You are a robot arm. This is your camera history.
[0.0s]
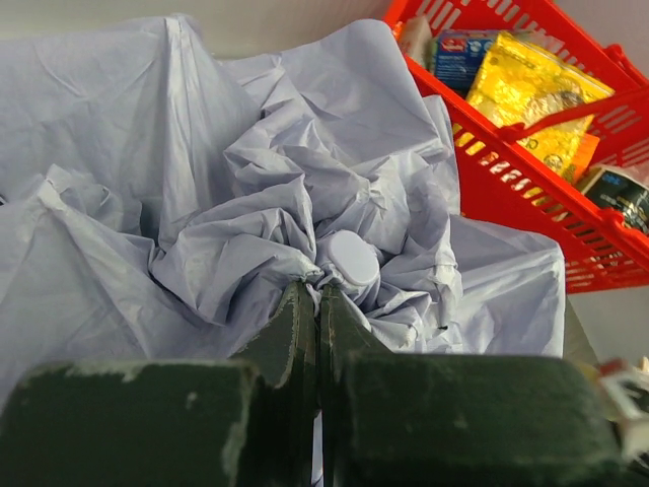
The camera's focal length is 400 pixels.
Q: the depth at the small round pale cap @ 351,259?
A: Somewhere near 14.6 cm.
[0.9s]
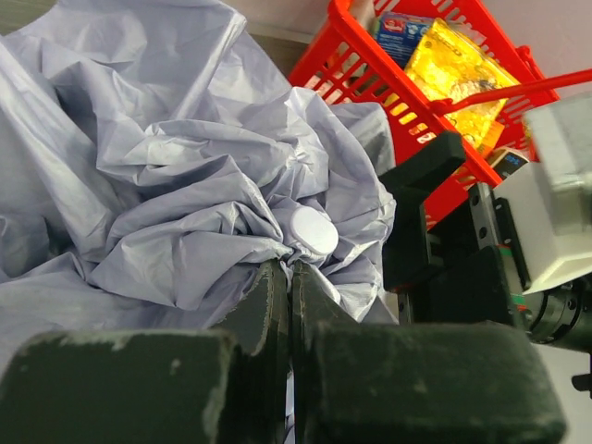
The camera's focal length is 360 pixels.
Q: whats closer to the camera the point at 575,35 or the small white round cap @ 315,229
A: Looks like the small white round cap @ 315,229.
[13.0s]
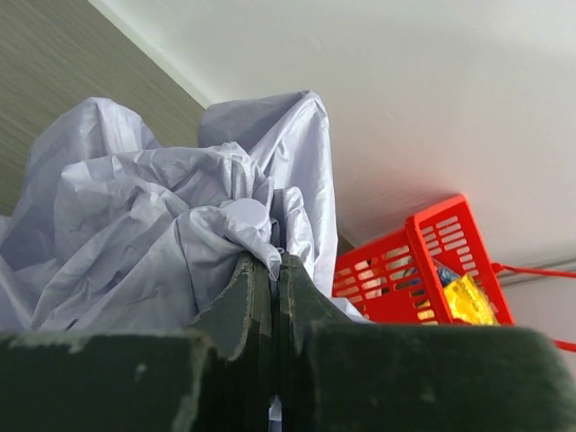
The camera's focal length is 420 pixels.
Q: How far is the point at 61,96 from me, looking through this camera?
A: 46.6 cm or so.
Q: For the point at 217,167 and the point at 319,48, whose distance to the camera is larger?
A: Looks like the point at 319,48.
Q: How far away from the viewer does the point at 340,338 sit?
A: Around 3.4 cm.
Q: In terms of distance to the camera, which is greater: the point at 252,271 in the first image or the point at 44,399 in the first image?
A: My answer is the point at 252,271 in the first image.
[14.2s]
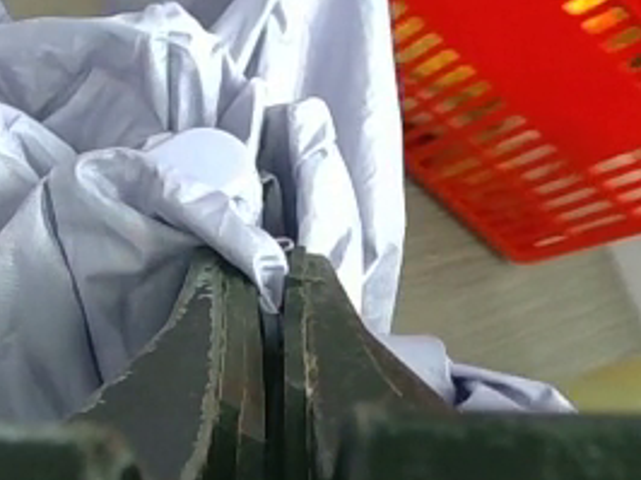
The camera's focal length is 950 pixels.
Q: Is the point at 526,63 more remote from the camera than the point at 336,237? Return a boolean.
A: true
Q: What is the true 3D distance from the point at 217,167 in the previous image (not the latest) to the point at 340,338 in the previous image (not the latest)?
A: approx 16.4 cm
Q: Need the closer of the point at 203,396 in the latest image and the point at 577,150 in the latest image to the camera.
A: It looks like the point at 203,396 in the latest image is nearer.
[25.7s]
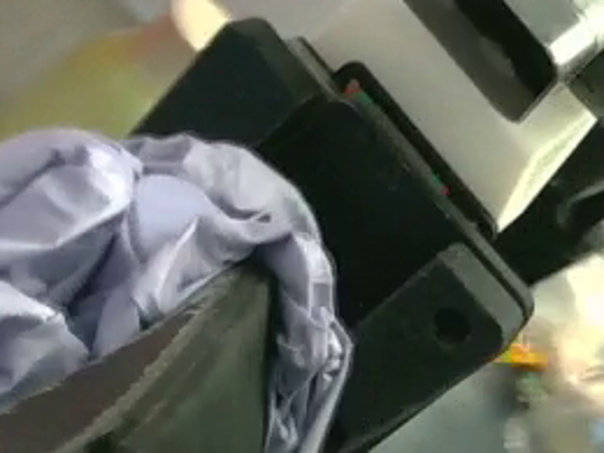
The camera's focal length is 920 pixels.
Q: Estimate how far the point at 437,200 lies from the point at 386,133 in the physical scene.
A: Close to 1.7 cm.
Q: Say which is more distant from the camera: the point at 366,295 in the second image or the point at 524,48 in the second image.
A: The point at 524,48 in the second image is deeper.
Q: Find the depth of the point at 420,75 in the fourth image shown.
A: Depth: 59.0 cm.
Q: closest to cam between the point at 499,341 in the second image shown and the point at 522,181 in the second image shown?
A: The point at 499,341 in the second image shown is nearer.
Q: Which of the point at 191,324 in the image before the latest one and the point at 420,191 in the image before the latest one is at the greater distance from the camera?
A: The point at 420,191 in the image before the latest one sits farther back.
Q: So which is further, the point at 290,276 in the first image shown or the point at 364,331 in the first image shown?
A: The point at 290,276 in the first image shown is deeper.
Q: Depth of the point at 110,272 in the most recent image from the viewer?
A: Close to 15.6 cm.
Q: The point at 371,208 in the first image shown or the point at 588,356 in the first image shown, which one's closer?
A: Should be the point at 371,208 in the first image shown.
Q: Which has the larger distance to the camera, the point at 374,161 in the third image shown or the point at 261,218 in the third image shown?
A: The point at 374,161 in the third image shown, it's more distant.
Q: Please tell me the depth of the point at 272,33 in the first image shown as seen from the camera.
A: Looks like 56.8 cm.
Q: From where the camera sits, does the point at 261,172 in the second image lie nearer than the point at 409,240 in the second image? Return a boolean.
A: true
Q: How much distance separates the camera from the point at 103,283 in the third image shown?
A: Around 18.6 cm.
